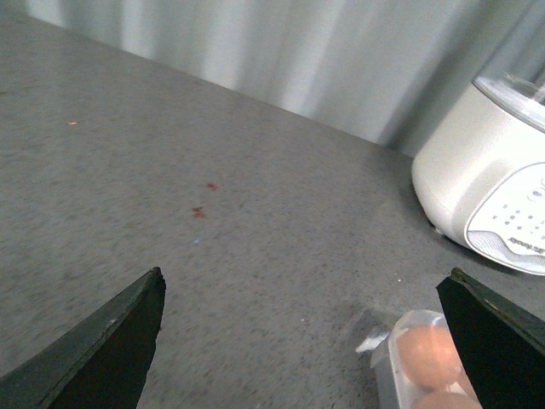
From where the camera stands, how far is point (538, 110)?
1.167 feet

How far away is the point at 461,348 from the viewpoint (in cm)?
9.0

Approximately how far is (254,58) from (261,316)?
451 millimetres

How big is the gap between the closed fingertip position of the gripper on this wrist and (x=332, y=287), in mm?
214

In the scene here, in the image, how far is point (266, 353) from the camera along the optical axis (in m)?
0.233

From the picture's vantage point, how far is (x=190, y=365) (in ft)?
0.691

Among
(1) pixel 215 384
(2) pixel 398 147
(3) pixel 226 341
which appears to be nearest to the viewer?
(1) pixel 215 384

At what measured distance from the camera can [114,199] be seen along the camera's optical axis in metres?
0.304

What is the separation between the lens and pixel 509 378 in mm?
75

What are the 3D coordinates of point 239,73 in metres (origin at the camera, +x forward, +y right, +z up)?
(0.578, -0.055, 0.232)

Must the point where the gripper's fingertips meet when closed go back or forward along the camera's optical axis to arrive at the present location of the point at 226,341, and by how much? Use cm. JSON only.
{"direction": "forward", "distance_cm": 12.9}

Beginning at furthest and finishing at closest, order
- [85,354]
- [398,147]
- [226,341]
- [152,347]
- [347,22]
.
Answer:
[398,147]
[347,22]
[226,341]
[152,347]
[85,354]

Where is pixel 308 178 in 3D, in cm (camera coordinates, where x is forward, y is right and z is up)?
(45.2, 4.9, 4.2)

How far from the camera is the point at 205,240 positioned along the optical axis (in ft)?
0.984

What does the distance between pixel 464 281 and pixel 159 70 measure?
1.980 ft

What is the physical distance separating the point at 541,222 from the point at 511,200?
0.144ft

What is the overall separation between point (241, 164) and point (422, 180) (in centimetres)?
24.0

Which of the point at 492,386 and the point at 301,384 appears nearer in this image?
the point at 492,386

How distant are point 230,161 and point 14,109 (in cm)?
23.8

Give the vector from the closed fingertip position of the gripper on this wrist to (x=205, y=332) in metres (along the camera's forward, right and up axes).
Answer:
(0.129, -0.054, -0.062)

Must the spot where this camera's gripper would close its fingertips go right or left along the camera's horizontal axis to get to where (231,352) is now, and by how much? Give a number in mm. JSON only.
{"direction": "left", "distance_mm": 36}

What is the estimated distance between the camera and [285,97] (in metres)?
0.591

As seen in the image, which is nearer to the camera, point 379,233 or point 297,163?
point 379,233

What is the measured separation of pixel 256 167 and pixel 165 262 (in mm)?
199

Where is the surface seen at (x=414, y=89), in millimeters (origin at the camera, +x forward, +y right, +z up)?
(557, 234, 197)

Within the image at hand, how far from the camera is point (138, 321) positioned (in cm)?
8.3

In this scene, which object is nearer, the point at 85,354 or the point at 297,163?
the point at 85,354
